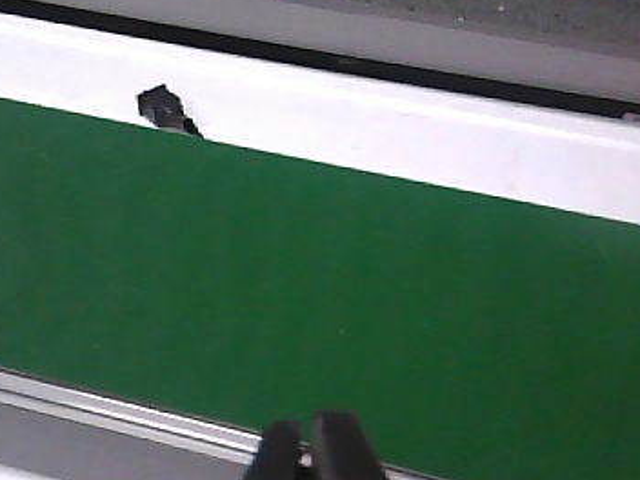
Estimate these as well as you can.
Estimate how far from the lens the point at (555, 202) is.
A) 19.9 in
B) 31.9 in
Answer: A) 19.9 in
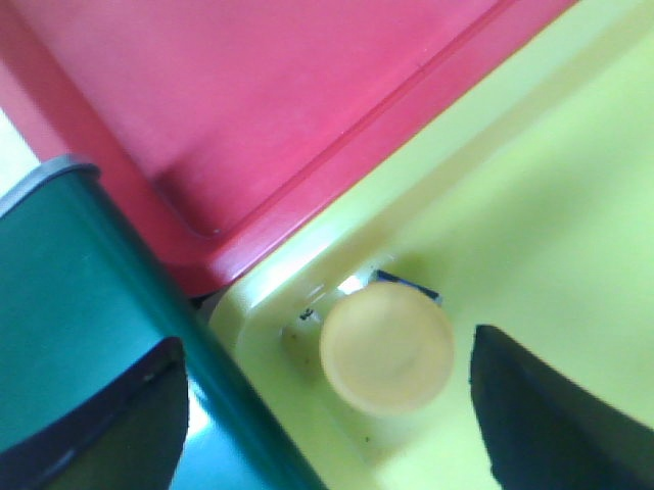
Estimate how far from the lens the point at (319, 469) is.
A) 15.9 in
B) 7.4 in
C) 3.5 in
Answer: B) 7.4 in
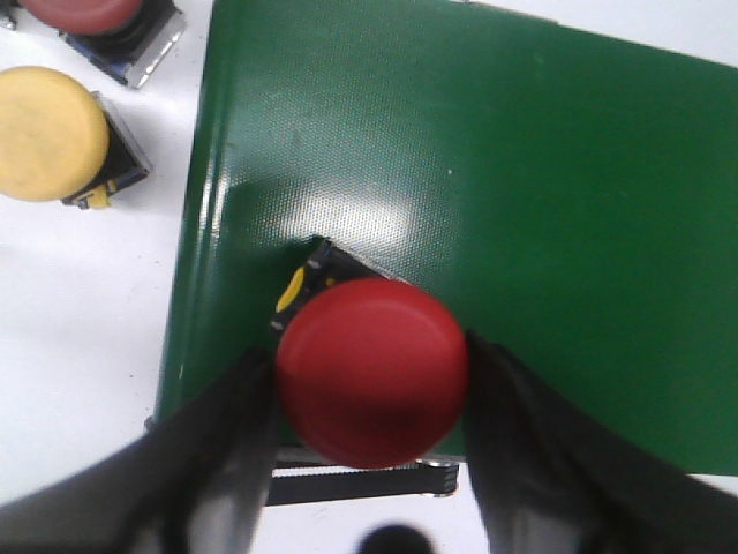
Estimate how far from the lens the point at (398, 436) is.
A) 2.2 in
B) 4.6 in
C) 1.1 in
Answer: B) 4.6 in
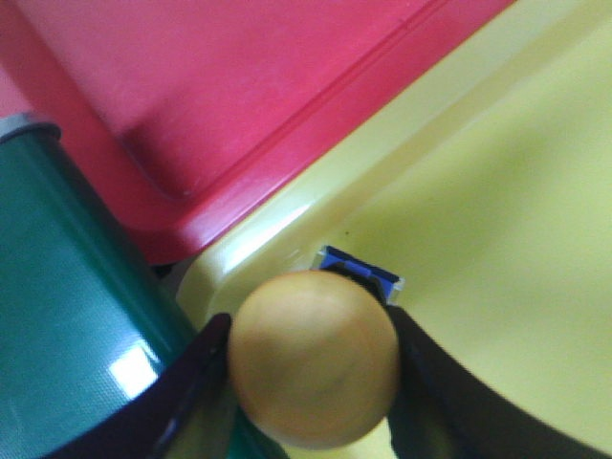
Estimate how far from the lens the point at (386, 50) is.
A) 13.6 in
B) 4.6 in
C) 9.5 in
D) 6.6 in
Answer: D) 6.6 in
